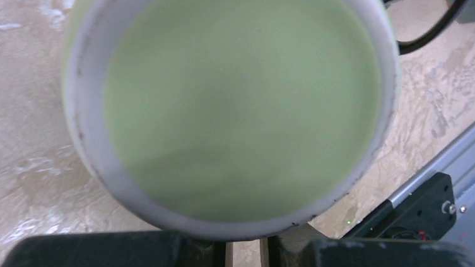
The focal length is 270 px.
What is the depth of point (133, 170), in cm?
6.3
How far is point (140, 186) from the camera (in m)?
0.064
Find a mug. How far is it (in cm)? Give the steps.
Pixel: (234, 208)
Edge pixels: (66, 118), (392, 118)
Span in pixels = 392 - 66 = 326 px
True span ≈ 7.8 cm
Depth = focal length × true span / span in pixels = 270 × 7.8 / 326 = 6.5 cm
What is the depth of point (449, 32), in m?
0.231
